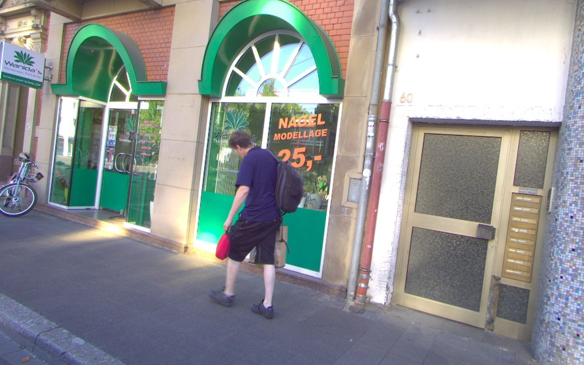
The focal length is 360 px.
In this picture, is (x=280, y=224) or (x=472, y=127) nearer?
(x=280, y=224)

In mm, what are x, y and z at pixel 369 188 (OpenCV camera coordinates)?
(942, 75, 4237)

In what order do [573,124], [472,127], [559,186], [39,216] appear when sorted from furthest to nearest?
[39,216], [472,127], [559,186], [573,124]

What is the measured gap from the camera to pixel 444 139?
414 cm

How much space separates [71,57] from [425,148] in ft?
22.4

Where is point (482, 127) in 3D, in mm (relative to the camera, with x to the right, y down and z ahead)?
(2186, -603, 3958)

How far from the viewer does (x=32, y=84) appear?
7.68 meters

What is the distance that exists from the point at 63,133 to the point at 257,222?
6.44m

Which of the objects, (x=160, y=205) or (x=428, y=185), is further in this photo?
(x=160, y=205)

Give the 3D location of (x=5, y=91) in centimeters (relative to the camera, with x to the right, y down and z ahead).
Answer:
(-717, -219, 941)

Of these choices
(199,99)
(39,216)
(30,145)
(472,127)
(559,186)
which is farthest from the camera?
(30,145)

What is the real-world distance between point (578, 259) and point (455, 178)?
56.4 inches

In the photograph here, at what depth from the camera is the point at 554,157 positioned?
11.7 feet

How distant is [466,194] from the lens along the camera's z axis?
400 centimetres

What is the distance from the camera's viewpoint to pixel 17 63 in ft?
24.3

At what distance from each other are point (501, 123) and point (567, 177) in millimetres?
872

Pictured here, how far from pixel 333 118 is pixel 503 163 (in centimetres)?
722

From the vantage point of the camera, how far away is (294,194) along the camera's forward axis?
3517mm

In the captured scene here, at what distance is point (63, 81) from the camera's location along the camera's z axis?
7.85m

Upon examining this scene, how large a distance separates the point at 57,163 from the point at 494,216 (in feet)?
27.7

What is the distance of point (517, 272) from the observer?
3701 millimetres

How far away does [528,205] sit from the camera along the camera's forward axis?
12.0 ft

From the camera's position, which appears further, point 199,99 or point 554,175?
point 199,99
